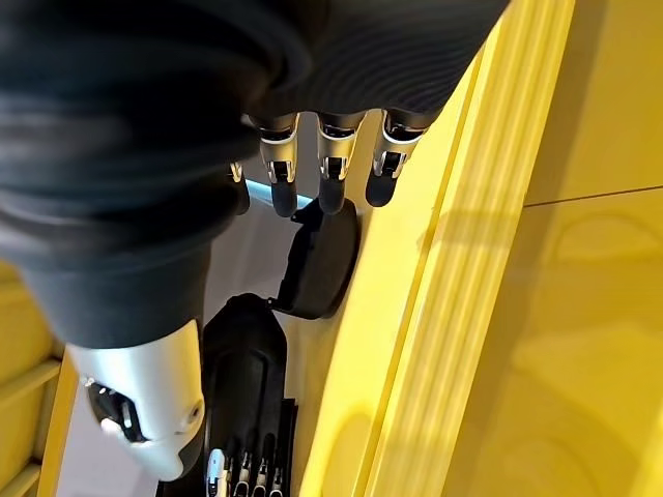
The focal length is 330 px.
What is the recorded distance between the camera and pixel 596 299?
26.8cm

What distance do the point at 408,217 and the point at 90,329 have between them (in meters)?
0.182

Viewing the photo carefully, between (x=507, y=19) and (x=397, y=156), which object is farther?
(x=507, y=19)

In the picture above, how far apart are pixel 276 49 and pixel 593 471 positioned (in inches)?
13.23

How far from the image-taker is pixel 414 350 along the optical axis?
0.174 m

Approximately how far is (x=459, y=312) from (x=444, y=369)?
0.102 ft

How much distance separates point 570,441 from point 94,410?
32.6cm

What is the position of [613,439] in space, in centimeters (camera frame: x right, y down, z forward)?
(21.4, 12.6, 23.3)

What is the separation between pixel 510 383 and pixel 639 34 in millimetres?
345

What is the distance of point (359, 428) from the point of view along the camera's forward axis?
0.657 ft

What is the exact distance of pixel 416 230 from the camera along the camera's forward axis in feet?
0.635

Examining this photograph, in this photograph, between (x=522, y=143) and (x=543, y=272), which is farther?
(x=543, y=272)

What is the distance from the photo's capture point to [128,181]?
5.1cm

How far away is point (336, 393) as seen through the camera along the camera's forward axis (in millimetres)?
266

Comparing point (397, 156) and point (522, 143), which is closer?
point (397, 156)

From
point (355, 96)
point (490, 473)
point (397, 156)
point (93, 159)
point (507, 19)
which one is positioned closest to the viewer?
point (93, 159)

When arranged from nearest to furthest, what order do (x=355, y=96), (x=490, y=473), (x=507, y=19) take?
1. (x=355, y=96)
2. (x=507, y=19)
3. (x=490, y=473)

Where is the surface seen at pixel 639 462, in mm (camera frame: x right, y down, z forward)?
(218, 133, 214)

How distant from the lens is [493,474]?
11.96 inches

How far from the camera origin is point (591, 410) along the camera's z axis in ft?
0.820

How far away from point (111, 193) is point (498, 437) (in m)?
0.373

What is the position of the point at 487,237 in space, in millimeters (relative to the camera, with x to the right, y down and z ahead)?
(90, -14, 173)

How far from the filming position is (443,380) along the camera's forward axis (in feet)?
0.569
